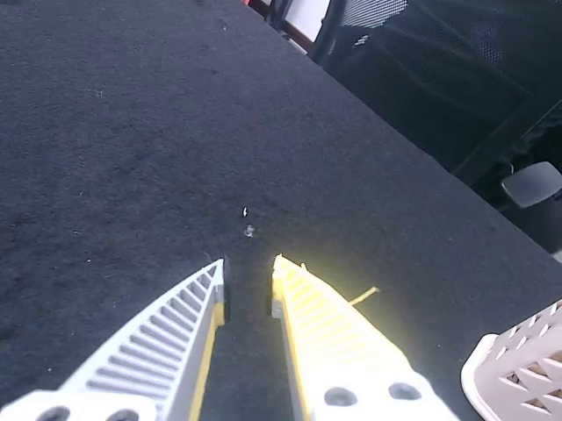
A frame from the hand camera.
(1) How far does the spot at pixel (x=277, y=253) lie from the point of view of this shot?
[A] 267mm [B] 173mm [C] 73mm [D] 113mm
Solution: A
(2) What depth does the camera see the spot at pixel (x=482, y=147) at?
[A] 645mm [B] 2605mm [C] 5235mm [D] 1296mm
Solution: A
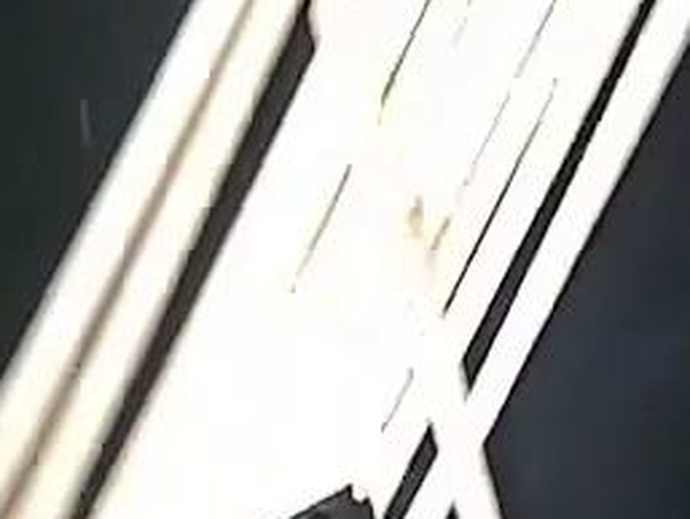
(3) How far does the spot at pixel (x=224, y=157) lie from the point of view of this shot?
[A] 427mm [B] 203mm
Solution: B
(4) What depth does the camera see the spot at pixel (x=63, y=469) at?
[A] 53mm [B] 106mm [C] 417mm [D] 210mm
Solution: D
